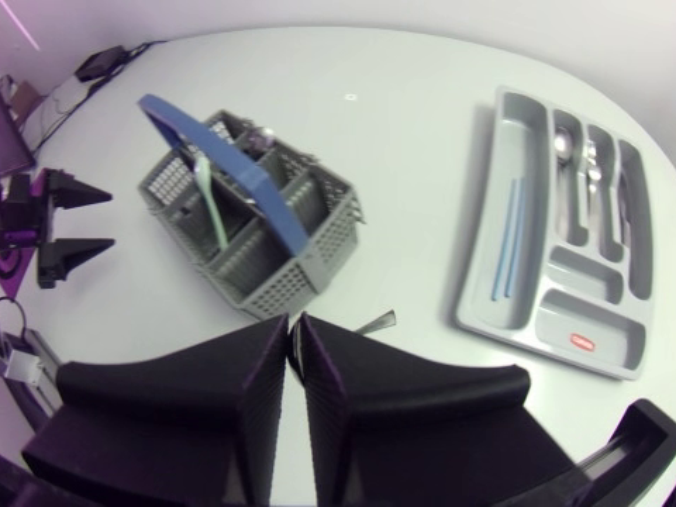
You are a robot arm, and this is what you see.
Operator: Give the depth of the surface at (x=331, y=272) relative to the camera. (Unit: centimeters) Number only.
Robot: 35.6
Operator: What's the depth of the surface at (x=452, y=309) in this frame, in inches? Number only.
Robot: 13.5
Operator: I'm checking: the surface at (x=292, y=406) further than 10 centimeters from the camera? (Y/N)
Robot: Y
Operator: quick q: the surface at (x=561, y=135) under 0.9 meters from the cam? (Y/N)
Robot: Y
